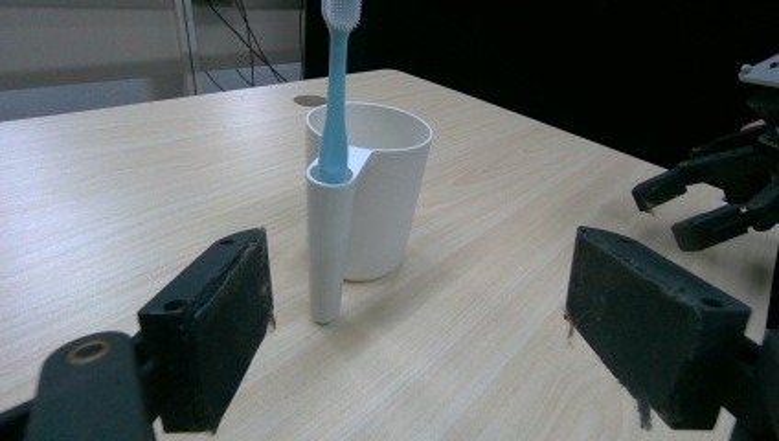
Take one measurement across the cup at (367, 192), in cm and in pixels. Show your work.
Physical size ~ 11.7 cm
Endpoints: (365, 279), (370, 103)
Apparent size = sqrt((370 - 365)**2 + (279 - 103)**2) = 176 px
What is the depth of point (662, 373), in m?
0.07
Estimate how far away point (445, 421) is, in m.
0.19
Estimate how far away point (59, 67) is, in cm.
127.3
